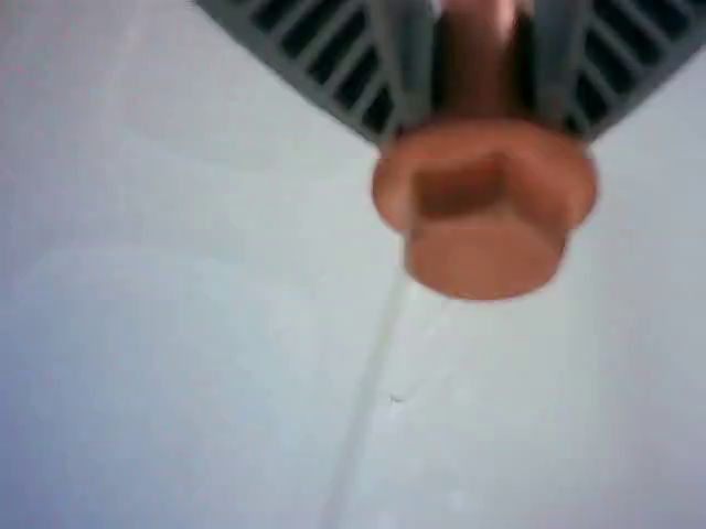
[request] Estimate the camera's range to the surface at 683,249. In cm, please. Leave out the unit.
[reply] 19.1
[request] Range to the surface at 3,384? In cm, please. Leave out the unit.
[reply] 21.1
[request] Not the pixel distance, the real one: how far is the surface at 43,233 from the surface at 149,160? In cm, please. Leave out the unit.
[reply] 5.1
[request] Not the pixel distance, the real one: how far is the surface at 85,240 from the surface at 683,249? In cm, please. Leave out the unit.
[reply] 22.8
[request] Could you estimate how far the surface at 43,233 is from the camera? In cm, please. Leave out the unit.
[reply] 18.8
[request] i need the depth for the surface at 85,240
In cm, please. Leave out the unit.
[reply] 18.9
